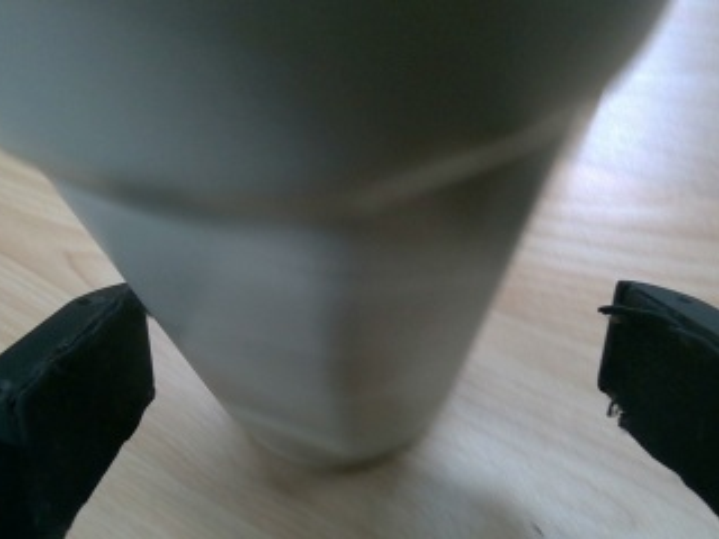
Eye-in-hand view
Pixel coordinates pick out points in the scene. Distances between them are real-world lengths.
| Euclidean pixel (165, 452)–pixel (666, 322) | 0.13 m |
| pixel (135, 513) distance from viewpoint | 0.13 m |
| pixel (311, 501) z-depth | 0.13 m |
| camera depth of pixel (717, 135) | 0.22 m |
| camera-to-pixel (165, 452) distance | 0.14 m |
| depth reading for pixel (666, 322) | 0.08 m |
